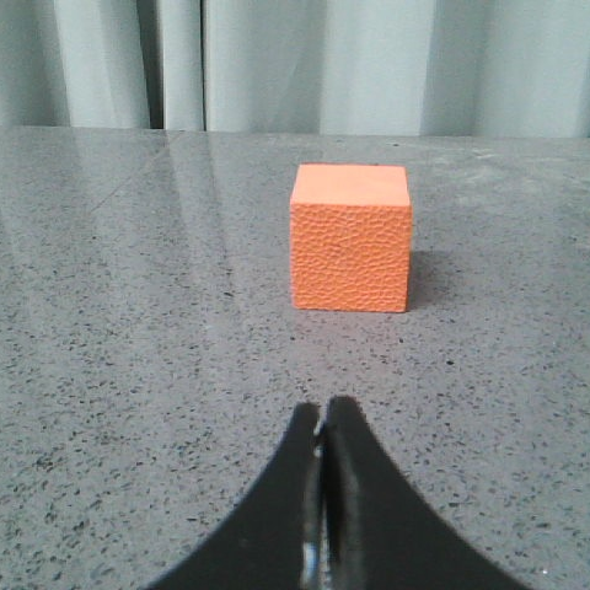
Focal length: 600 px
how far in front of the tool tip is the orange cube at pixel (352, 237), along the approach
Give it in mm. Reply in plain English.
Along the gripper's pointing direction, the orange cube at pixel (352, 237) lies ahead of the fingertips by 188 millimetres.

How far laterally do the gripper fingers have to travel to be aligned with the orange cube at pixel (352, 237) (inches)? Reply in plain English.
The lateral shift required before the jaws line up with the orange cube at pixel (352, 237) is 0.4 inches to the right.

